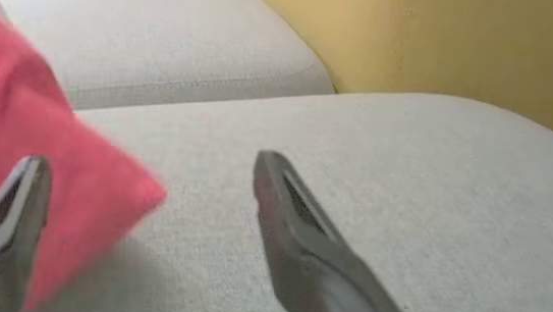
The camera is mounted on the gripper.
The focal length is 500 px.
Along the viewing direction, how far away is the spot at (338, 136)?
409 mm
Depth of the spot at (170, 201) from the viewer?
306 mm
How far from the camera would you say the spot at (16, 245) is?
76 mm
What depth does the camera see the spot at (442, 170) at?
378 mm
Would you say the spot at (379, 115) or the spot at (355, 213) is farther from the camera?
The spot at (379, 115)
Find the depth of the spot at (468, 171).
380 mm
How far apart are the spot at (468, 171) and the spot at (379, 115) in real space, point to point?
99 mm
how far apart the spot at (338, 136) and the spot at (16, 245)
346 mm
